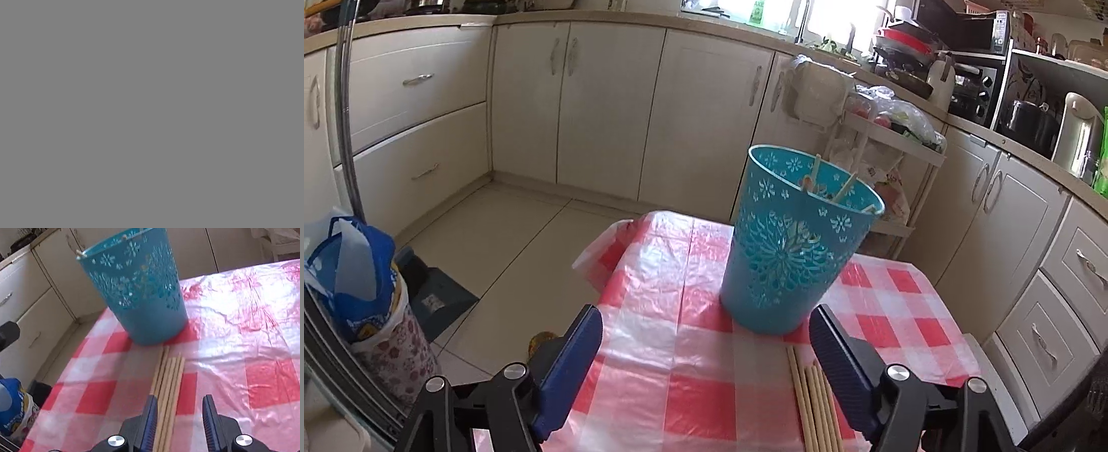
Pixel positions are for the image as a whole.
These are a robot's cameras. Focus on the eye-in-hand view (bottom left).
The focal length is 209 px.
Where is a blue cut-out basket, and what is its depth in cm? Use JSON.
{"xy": [142, 291], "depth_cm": 24.2}
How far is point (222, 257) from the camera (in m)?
1.01
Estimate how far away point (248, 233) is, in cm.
87.5
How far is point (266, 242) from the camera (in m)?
0.73
